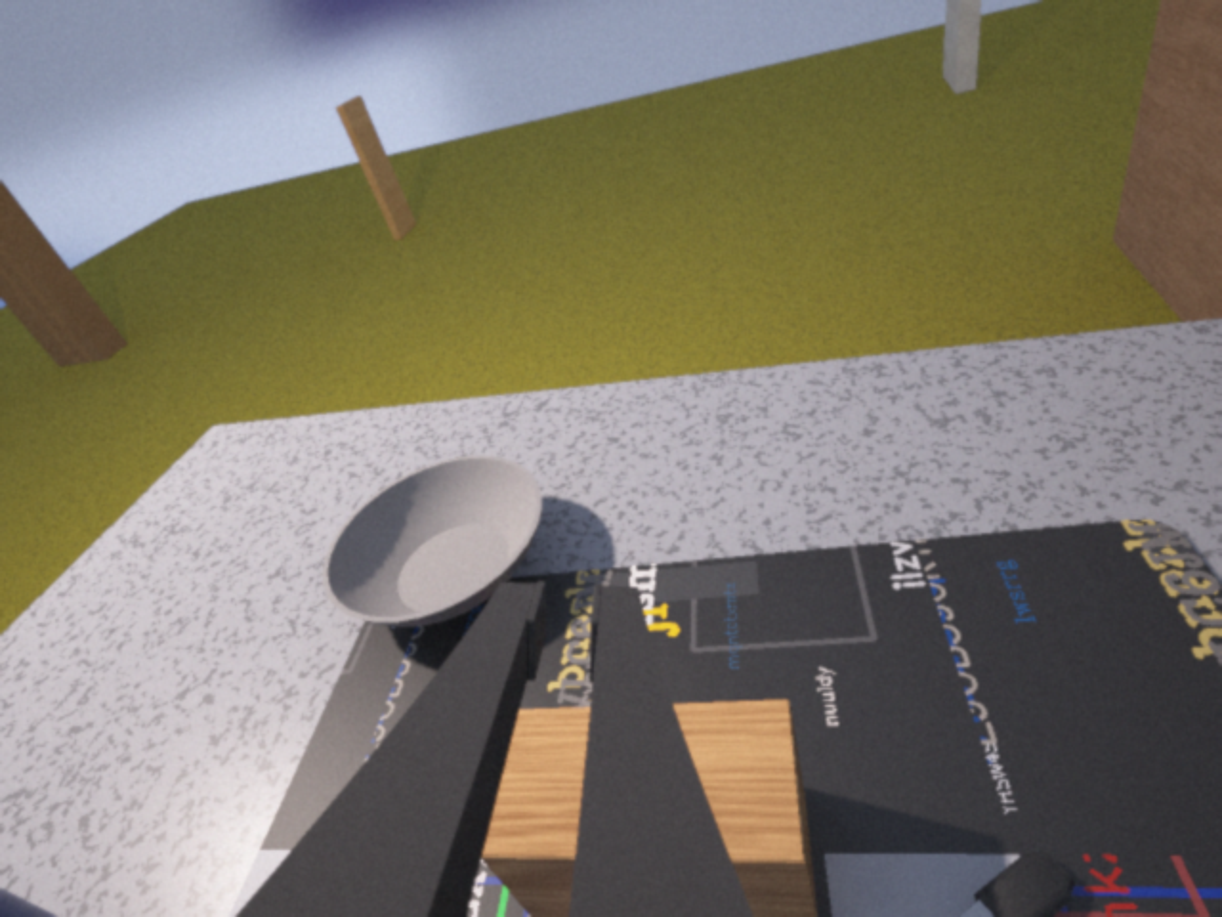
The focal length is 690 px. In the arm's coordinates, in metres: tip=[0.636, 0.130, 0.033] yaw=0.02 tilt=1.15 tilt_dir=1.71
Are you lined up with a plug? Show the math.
Plug: pixel (1024, 889)
Where the gripper would land, going straight down: (680, 859)
Error right in the picture ~ 0.100 m
Error up in the picture ~ 0.006 m (as if seen from straight overhead; perspective puts the point's pixel below the landing spot)
Picture right, in the arm's axes = (cos(yaw), sin(yaw)) = (cos(0.02), sin(0.02)) = (1.000, 0.020)
Picture up, in the arm's axes = (-sin(yaw), cos(yaw)) = (-0.020, 1.000)
Move = error right * picture right + error up * picture up = 0.100 * (1.000, 0.020) + 0.006 * (-0.020, 1.000) = (0.100, 0.008) m
New position = tip + move = (0.636, 0.130) + (0.100, 0.008) = (0.736, 0.138) m
Distance to move = sqrt(0.100**2 + 0.008**2) = 0.100 m
Lined up (within 0.02 m)? 0.100 >= 0.02, so no
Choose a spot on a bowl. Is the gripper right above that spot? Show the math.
Bowl: pixel (434, 541)
Where the gripper would land, going straight down: (680, 859)
Error right in the picture ~ -0.157 m
Error up in the picture ~ 0.215 m
Picture right, in the arm's axes = (cos(yaw), sin(yaw)) = (cos(0.02), sin(0.02)) = (1.000, 0.020)
Picture up, in the arm's axes = (-sin(yaw), cos(yaw)) = (-0.020, 1.000)
Move = error right * picture right + error up * picture up = -0.157 * (1.000, 0.020) + 0.215 * (-0.020, 1.000) = (-0.161, 0.212) m
New position = tip + move = (0.636, 0.130) + (-0.161, 0.212) = (0.475, 0.342) m
Distance to move = sqrt((-0.161)**2 + 0.212**2) = 0.266 m
Lined up (within 0.02 m)? 0.266 >= 0.02, so no
